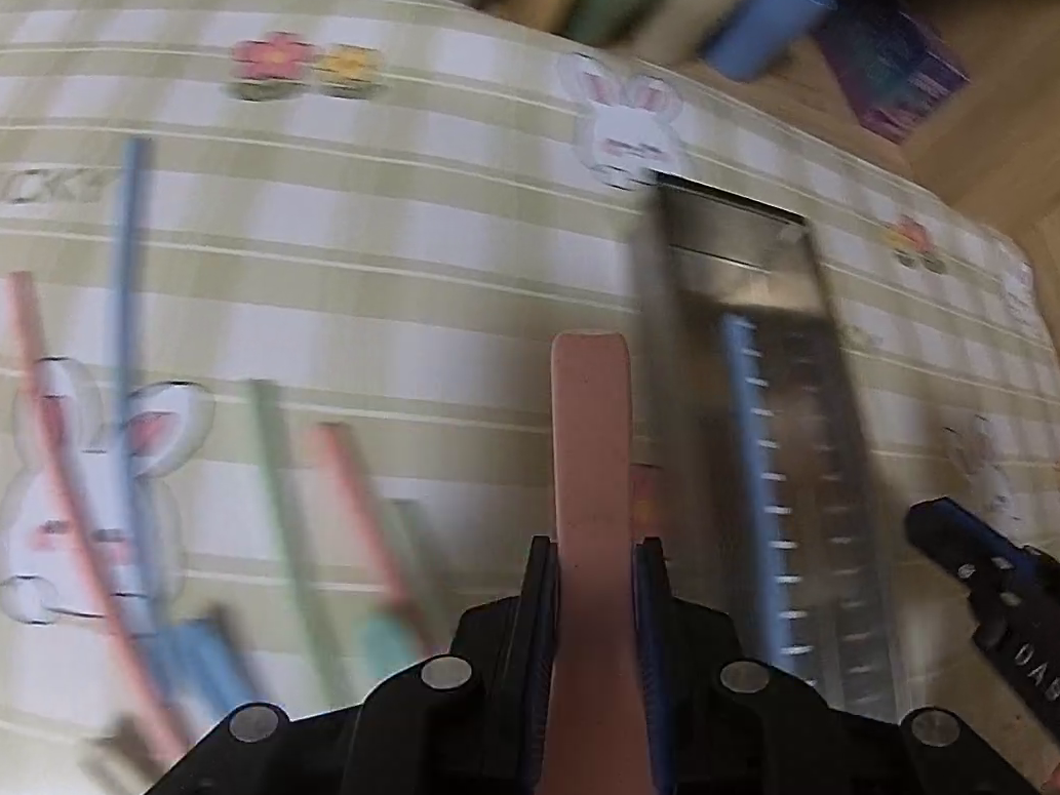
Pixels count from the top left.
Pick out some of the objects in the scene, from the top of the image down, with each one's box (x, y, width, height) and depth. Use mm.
- metal tray: [632, 175, 268, 545], 272 mm
- green chopstick: [245, 380, 106, 329], 174 mm
- pink chopstick: [310, 423, 127, 227], 205 mm

